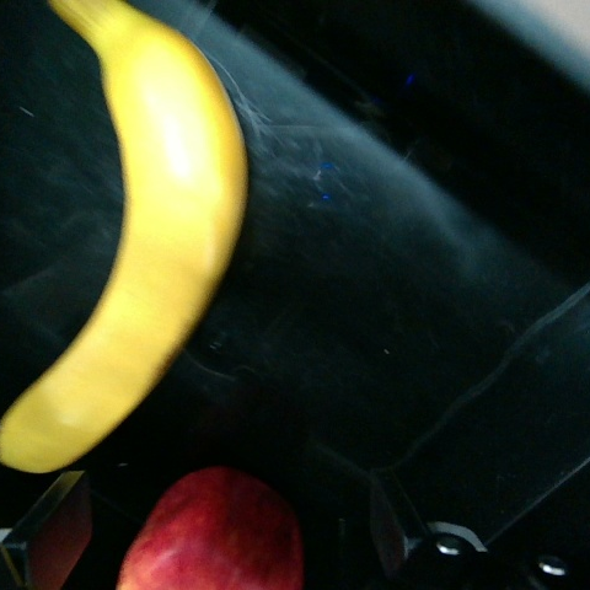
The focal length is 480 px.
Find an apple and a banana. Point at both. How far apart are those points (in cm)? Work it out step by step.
Apple: at (213, 532), depth ≈ 17.2 cm
Banana: at (146, 252), depth ≈ 15.2 cm
Gap in the image plane ≈ 10.1 cm
Depth gap = 17.2 − 15.2 = 2.0 cm
Total distance = √(gap in the image plane² + depth gap²) = √(10.1² + 2.0²) = 10.3 cm
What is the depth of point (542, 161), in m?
0.161
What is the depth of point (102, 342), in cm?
16.5
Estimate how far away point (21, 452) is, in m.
0.189
